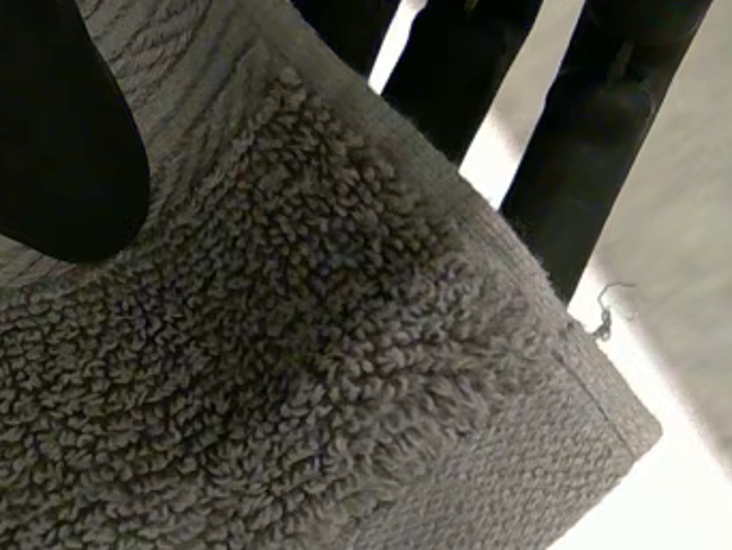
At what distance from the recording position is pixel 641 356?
0.54 meters

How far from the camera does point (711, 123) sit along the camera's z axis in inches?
20.87

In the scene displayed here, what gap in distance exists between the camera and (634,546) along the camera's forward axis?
38.2 centimetres

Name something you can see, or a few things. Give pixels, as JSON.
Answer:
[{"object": "towel", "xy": [46, 510]}]

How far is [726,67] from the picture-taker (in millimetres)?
520

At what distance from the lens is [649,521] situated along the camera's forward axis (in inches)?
16.06

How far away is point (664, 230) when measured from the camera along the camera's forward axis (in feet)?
1.82

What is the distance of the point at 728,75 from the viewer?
20.48 inches
